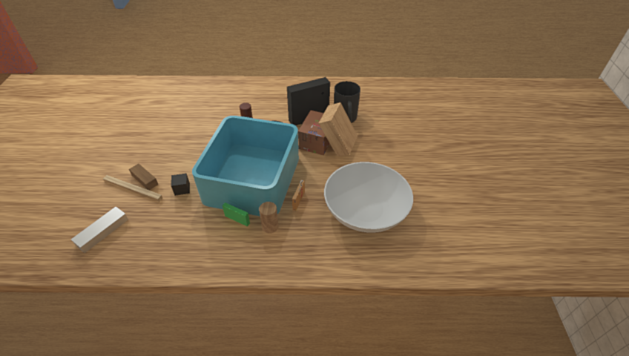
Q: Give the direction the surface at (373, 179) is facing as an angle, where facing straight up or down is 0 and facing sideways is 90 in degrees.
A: 45 deg
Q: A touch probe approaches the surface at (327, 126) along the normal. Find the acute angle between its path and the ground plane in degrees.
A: 0 deg
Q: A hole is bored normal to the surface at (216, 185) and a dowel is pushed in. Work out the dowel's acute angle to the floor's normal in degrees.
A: 89 deg
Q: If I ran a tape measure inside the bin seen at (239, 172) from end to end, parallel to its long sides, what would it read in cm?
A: 20.0 centimeters
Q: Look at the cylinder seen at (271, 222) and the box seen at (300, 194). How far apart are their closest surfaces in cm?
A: 4.8 centimeters
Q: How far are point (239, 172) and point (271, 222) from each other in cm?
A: 19.9 centimeters
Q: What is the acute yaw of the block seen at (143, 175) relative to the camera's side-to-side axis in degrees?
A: 42 deg
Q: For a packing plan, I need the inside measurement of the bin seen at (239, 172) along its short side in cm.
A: 17.2 centimeters
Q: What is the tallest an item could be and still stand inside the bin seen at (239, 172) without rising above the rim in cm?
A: 8.7 centimeters
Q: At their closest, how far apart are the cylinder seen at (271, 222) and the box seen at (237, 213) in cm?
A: 2.8 centimeters
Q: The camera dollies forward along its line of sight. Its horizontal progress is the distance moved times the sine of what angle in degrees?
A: 43 deg
